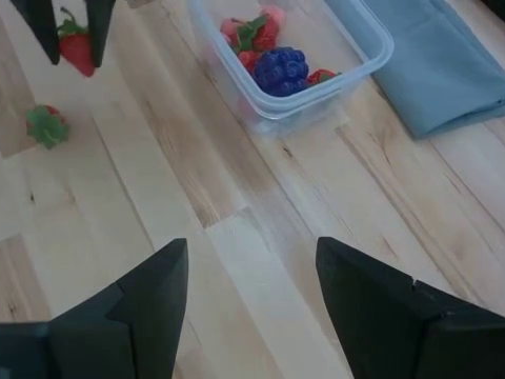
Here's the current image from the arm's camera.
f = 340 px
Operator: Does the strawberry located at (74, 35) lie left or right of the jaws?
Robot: left
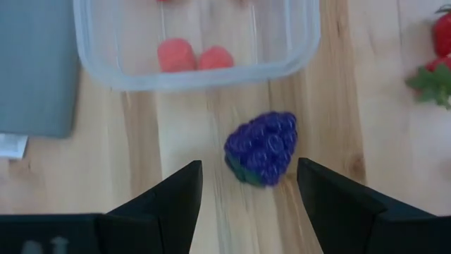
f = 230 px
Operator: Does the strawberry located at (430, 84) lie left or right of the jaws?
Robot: right
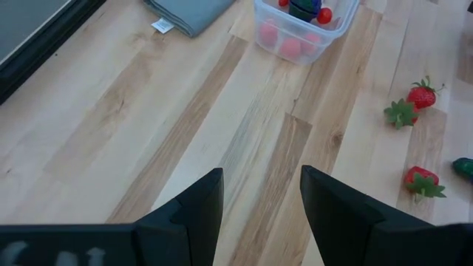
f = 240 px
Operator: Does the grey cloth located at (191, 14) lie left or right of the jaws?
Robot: left
